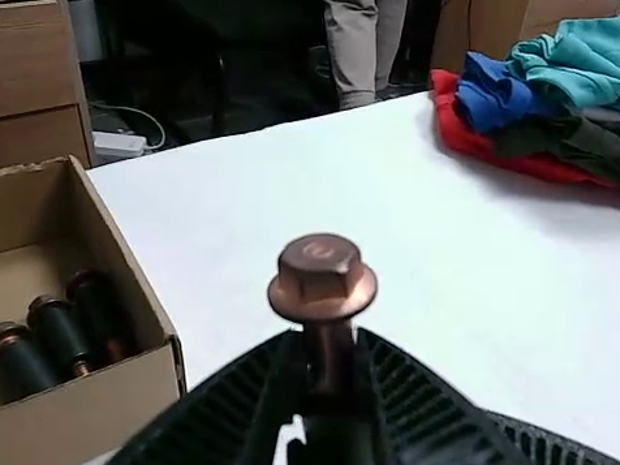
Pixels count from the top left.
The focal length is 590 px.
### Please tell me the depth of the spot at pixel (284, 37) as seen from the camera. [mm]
1934

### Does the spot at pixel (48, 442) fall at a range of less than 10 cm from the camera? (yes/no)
no

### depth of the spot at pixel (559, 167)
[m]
0.443

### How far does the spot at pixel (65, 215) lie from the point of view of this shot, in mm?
357

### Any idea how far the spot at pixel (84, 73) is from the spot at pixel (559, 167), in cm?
217.0

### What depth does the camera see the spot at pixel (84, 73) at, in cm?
227.4

